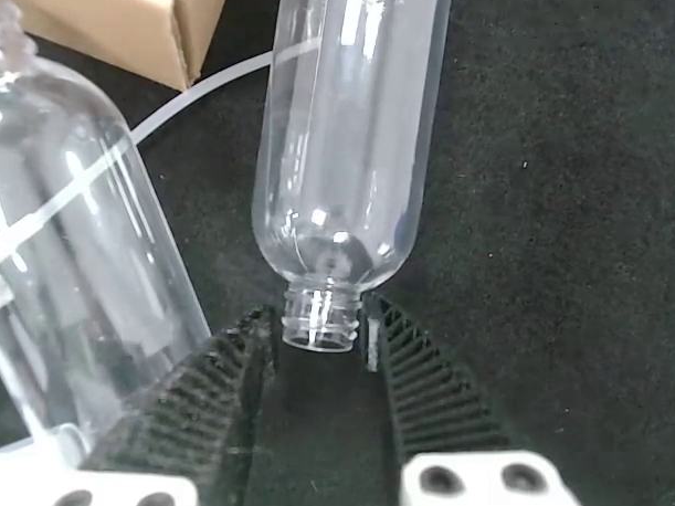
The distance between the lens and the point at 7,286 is 12.0 cm.
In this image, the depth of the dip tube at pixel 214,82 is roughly 15.0 cm.
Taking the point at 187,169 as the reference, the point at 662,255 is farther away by 2.3 cm.
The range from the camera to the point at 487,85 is 15.8 cm.
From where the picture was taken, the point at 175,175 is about 14.7 cm away.
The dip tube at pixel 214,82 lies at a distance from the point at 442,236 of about 8.3 cm.
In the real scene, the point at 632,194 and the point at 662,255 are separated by 2.3 cm, point to point.
